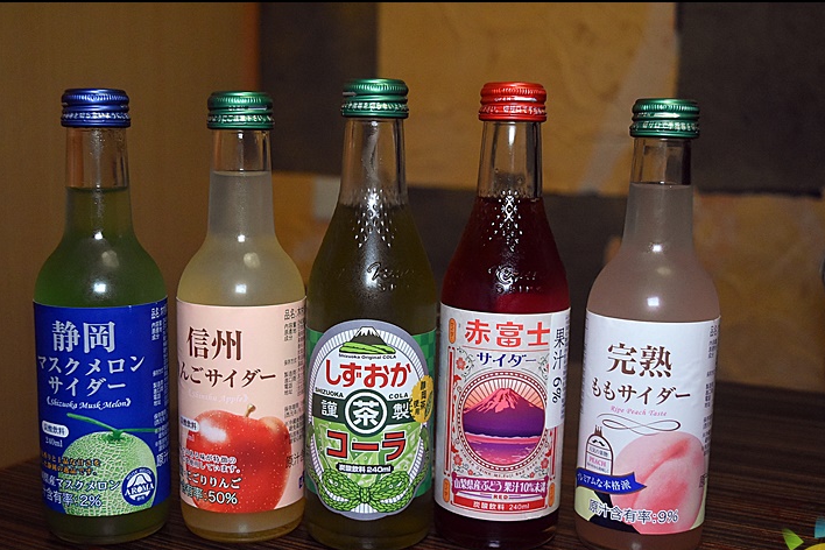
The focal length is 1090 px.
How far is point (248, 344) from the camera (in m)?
0.454
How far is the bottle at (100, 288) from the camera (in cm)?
47.8
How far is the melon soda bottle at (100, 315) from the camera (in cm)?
47.8
